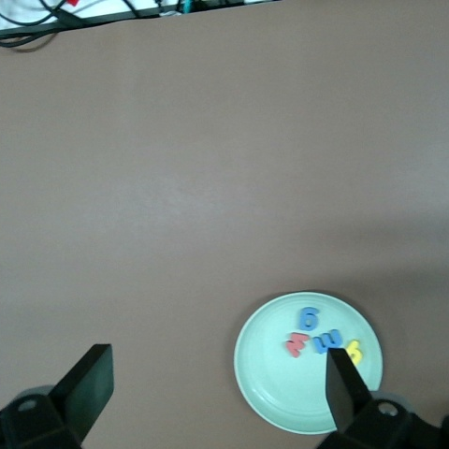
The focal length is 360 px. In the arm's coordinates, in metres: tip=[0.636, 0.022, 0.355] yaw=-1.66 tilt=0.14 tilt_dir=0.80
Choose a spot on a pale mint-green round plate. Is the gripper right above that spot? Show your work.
Pale mint-green round plate: pixel (281, 376)
Where the gripper would land: (264, 271)
Gap right in the image ≈ 0.022 m
Gap up in the image ≈ -0.152 m
Image right, in the arm's axes = (cos(yaw), sin(yaw)) = (cos(-1.66), sin(-1.66)) = (-0.089, -0.996)
Image up, in the arm's axes = (-sin(yaw), cos(yaw)) = (0.996, -0.089)
Move = gap right × image right + gap up × image up = 0.022 × (-0.089, -0.996) + (-0.152) × (0.996, -0.089) = (-0.153, -0.008) m
Goal = tip + move = (0.636, 0.022) + (-0.153, -0.008) = (0.483, 0.014) m
Length of the move = √((-0.153)² + (-0.008)²) = 0.153 m
Lined up (within 0.02 m)? 0.153 ≥ 0.02, so no
